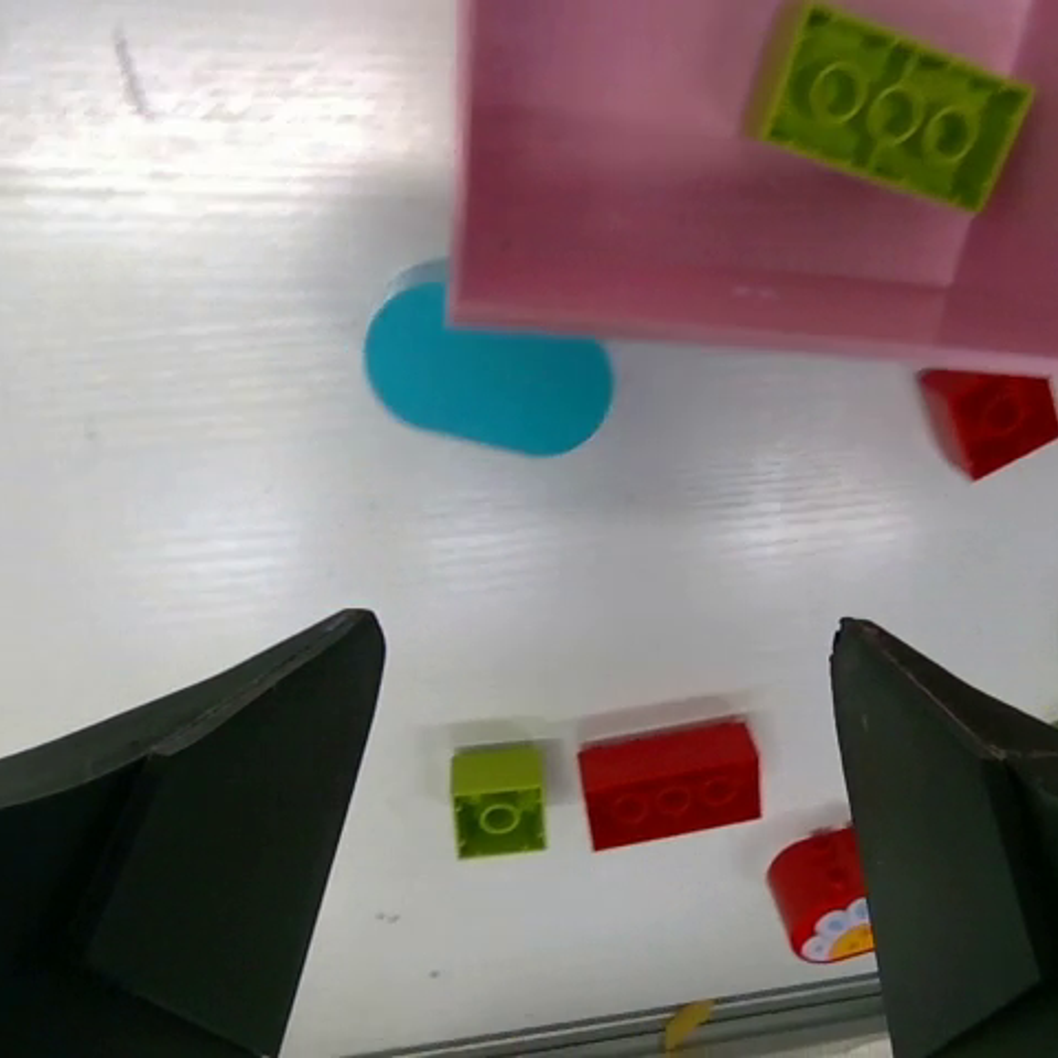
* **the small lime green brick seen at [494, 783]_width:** 3.0cm
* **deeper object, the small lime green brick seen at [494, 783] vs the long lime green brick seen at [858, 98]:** the small lime green brick
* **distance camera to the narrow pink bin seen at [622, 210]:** 23.3cm
